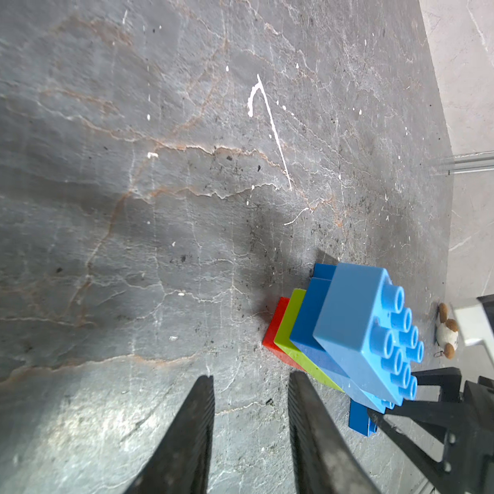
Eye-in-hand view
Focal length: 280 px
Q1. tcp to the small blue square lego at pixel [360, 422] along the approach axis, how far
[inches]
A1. 3.8

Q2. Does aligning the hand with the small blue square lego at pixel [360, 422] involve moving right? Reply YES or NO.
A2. YES

